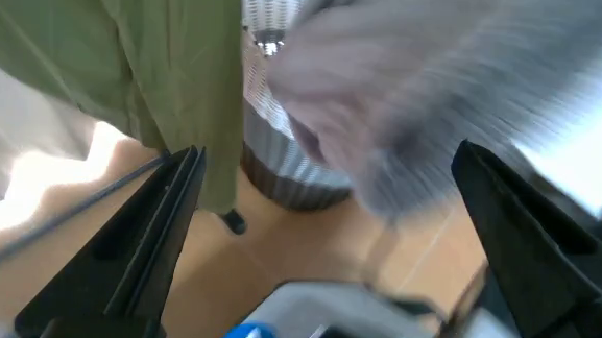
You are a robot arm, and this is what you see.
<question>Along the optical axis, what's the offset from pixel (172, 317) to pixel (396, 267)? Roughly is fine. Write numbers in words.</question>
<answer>ten inches</answer>
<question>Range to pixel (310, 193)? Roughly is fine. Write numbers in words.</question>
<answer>thirty-three inches</answer>
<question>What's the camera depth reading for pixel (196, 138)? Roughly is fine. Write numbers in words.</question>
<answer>fourteen inches</answer>
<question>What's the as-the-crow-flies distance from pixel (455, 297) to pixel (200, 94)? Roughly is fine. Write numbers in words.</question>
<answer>thirty-eight inches</answer>
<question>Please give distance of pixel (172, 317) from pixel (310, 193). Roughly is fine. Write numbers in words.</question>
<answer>sixteen inches</answer>
